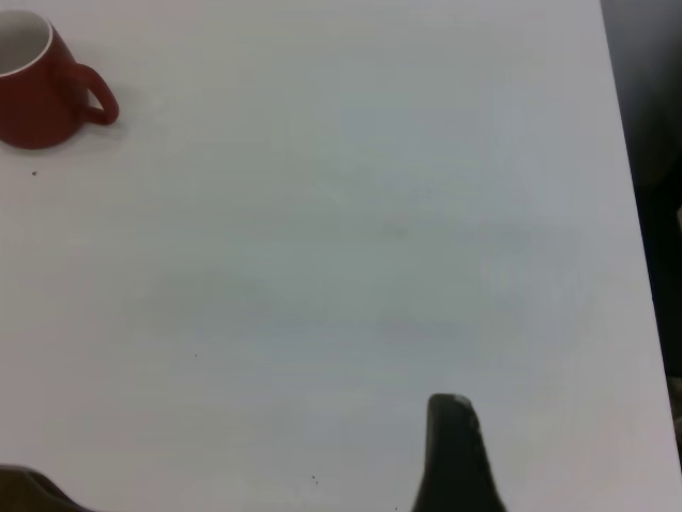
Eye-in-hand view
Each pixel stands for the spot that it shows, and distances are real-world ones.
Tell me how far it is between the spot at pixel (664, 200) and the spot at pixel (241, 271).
34.4 in.
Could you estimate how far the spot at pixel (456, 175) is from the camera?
22.7 in.
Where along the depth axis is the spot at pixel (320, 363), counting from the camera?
19.2 in.
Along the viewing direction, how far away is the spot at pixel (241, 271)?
20.6 in.
